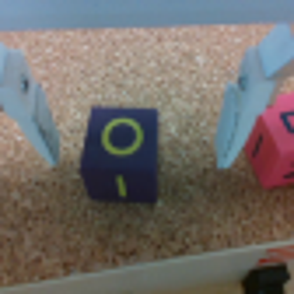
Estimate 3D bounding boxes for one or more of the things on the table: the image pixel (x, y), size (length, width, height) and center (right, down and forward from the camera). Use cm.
- dark purple cube: [120, 145]; [3.6, 3.5, 3.6]; [-1.1, 0.6, 18.6] cm

